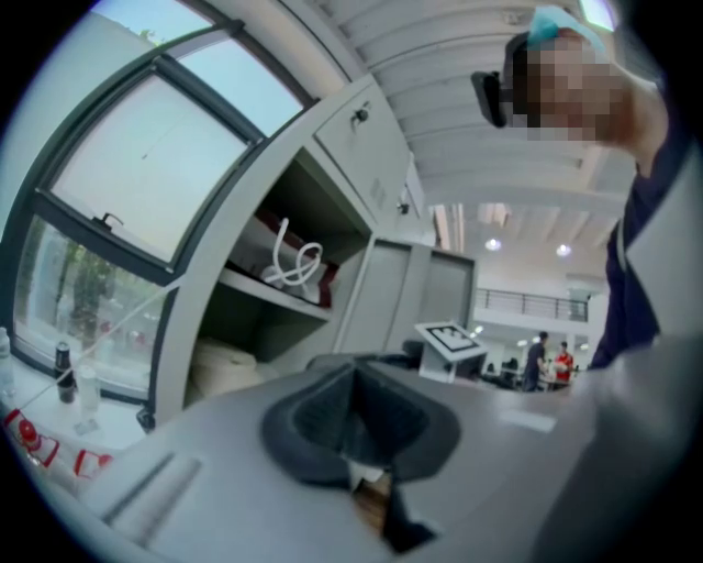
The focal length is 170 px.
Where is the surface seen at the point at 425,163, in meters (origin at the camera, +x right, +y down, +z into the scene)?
(0.779, -1.270, 1.467)

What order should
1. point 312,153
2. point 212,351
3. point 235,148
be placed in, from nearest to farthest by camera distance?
1. point 312,153
2. point 212,351
3. point 235,148

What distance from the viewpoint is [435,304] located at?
0.322 m

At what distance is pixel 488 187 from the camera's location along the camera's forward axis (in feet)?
3.789

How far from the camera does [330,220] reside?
1.252 ft

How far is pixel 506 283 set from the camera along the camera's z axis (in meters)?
4.529

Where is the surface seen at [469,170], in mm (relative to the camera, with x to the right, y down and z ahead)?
(1207, -1148, 1312)

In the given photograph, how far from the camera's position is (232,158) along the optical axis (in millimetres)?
614

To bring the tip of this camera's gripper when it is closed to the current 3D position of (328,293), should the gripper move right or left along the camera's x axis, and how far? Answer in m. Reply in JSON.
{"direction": "left", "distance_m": 0.061}

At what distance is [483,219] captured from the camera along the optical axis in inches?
159.21

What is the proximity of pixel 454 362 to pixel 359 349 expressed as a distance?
22.7 centimetres

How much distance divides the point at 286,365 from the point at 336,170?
47.8cm

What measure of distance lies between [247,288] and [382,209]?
36.2 cm

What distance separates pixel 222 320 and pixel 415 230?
31.10 inches

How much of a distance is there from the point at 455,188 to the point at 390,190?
1.460 meters

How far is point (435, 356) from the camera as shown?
12.9 centimetres

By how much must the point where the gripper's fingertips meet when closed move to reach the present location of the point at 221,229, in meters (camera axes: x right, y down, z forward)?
(-0.149, -0.110, 0.037)

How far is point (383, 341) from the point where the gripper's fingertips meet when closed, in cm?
22.0

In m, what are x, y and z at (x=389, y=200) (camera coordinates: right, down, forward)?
(0.103, -0.229, 0.433)

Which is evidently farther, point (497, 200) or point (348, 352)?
point (497, 200)

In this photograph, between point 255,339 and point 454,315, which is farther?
point 255,339

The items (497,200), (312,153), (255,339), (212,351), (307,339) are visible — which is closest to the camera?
(312,153)

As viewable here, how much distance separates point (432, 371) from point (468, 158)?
6.520ft

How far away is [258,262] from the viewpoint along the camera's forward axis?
11.92 inches

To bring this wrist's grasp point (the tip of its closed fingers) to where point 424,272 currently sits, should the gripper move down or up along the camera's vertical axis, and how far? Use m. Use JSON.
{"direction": "up", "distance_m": 0.074}

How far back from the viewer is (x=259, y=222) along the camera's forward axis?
28.7 cm
